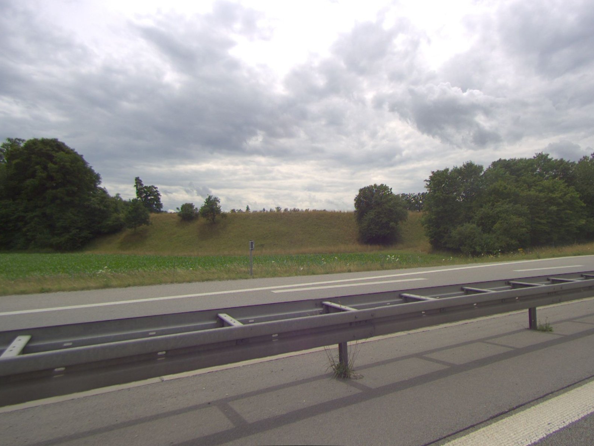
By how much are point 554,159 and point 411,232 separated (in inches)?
1139

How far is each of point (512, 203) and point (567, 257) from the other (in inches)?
1501

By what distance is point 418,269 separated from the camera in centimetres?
1474

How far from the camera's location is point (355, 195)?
258ft

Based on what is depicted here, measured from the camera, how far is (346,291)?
31.9ft

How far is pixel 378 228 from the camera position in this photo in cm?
7310

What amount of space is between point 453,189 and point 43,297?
64.6 meters

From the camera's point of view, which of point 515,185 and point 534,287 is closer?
point 534,287

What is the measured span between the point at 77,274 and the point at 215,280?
18681 mm

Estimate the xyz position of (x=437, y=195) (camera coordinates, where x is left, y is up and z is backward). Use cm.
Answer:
(-2440, 456, -6288)

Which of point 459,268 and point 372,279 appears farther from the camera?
point 459,268

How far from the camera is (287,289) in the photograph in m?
9.98

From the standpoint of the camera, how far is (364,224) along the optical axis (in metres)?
73.5

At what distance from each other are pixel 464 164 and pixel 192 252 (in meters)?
55.4

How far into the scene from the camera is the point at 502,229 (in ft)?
174

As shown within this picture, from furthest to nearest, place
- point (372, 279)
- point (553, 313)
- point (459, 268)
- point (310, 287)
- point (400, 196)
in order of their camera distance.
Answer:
1. point (400, 196)
2. point (459, 268)
3. point (372, 279)
4. point (310, 287)
5. point (553, 313)

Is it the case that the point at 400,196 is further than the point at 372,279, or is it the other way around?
the point at 400,196

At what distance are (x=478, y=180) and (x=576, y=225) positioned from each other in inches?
667

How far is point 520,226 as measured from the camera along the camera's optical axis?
50.9 m

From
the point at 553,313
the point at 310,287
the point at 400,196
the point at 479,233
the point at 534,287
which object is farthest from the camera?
the point at 400,196

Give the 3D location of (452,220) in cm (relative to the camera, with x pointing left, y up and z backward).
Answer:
(-2680, 35, -6238)

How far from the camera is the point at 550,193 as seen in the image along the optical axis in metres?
56.2

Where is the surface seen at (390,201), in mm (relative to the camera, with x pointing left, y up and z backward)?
(-19425, 4298, -75132)
